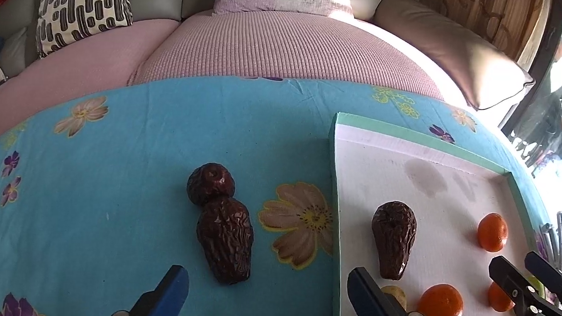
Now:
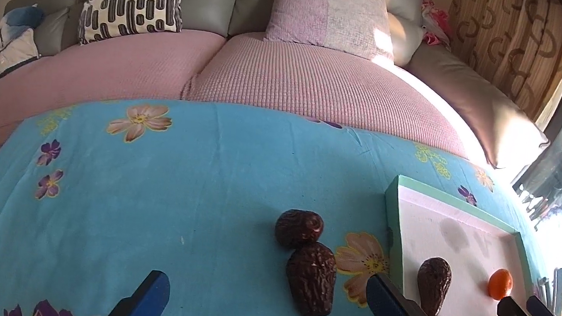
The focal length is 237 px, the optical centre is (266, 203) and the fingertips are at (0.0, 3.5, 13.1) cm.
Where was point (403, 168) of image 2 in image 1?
[356, 110]
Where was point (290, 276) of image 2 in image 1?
[199, 237]
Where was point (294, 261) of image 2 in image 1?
[200, 219]
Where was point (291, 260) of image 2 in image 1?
[199, 220]
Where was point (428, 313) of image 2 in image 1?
[390, 275]
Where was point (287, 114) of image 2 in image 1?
[222, 77]
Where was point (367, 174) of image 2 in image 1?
[308, 121]
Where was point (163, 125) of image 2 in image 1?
[100, 114]
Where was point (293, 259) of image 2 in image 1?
[200, 218]
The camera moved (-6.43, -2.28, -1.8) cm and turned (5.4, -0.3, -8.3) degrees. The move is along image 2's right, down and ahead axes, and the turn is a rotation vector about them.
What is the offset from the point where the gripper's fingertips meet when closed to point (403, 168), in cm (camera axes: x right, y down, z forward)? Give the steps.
In image 1: (356, 110)
Lens distortion: too large to triangulate
Depth ≈ 28.1 cm
Right of the camera ≈ 18.7 cm
Down from the camera ≈ -4.7 cm
Offset = (right, down, depth) - fingertips = (18.7, -4.7, 28.1) - (0.0, 3.5, 13.1) = (18.7, -8.2, 15.0) cm
Between the fingers? no
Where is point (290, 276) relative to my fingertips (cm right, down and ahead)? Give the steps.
In image 1: (199, 237)
Lens distortion: small
Without the rotation = (199, 237) rotated by (-5.4, 0.3, 8.3) degrees = (193, 250)
Disparity in x = 193 - 290 = -97 px
Pixels from centre = 193 - 266 = -73 px
Depth = (focal length · move right - pixels from centre · move ahead) / disparity = (237 · (-6.43) - (-73) · (-1.8)) / (-97) = (-1523.91 - 131.4) / (-97) = -1655.31 / (-97) = 17.1 cm
Right of the camera ≈ 1.8 cm
Down from the camera ≈ 5.4 cm
Offset = (right, down, depth) - fingertips = (1.8, 5.4, 17.1) - (0.0, 3.5, 13.1) = (1.8, 1.9, 4.0) cm
Between the fingers? no
